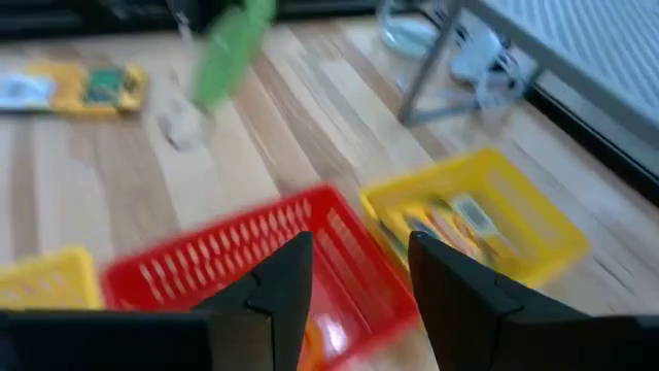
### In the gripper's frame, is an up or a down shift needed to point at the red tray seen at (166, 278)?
down

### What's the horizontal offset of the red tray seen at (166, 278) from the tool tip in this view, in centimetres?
left by 11.4

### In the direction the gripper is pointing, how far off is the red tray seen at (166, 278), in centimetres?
8.1

